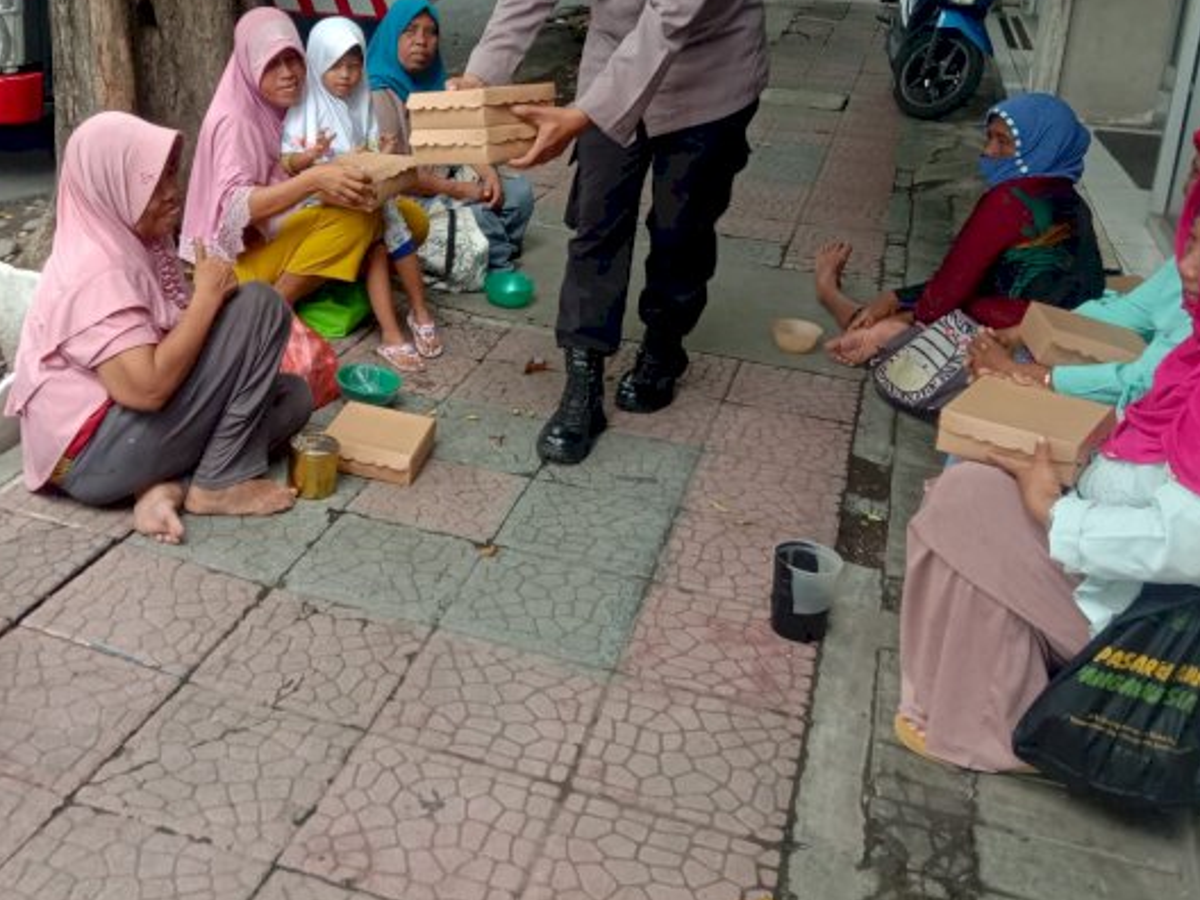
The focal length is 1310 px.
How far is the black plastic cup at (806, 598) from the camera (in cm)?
282.6
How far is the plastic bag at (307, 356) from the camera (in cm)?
389.3
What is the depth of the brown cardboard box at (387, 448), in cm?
352.9
